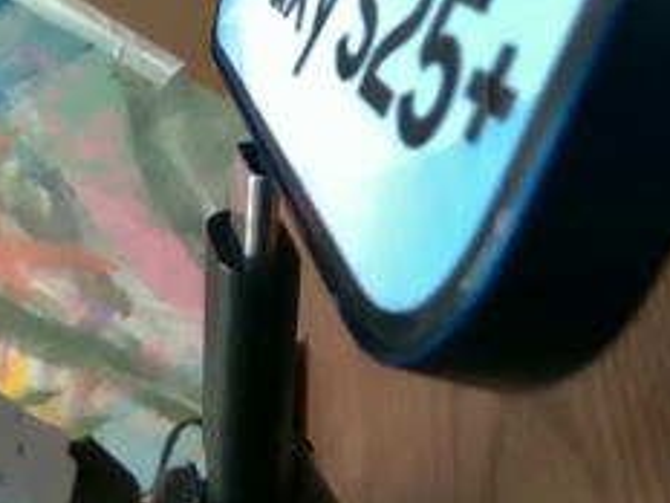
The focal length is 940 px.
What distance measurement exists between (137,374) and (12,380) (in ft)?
0.568

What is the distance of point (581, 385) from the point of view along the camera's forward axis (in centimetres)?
43.2

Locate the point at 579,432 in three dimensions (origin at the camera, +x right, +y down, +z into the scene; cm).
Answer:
(10.2, 7.6, 42.1)

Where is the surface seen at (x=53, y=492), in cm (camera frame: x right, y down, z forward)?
(-13.3, 11.4, 43.7)

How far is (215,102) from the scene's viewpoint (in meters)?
0.950

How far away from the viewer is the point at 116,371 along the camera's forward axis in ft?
3.994

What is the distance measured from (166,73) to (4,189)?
10.03 inches

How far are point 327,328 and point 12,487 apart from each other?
0.895ft

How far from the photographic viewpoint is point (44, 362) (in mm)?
1209

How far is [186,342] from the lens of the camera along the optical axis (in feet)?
3.862

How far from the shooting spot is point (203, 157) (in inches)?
39.13

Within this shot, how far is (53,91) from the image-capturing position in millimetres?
939

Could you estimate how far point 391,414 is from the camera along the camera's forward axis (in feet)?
1.769

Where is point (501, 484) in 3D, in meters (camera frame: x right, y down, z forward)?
(0.073, 0.104, 0.445)

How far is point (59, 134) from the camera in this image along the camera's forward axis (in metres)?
0.974
